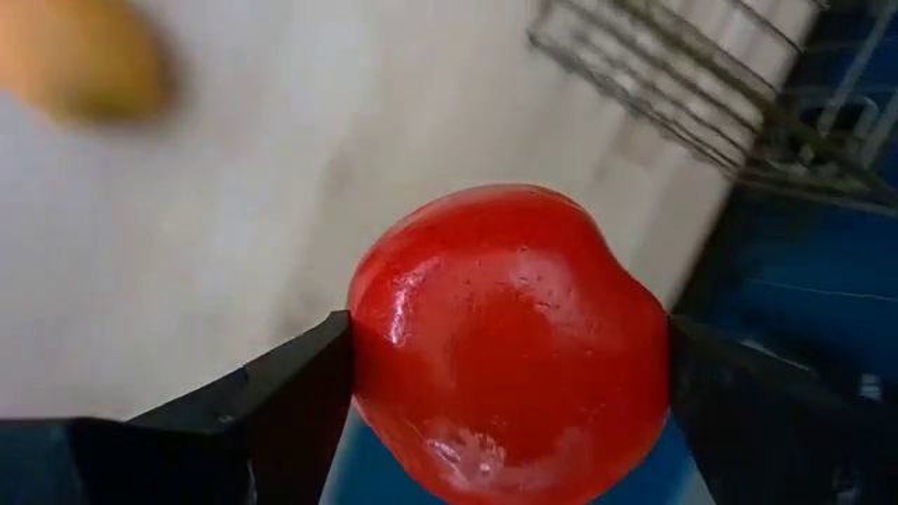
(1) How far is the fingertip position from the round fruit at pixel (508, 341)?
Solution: about 0.8 in
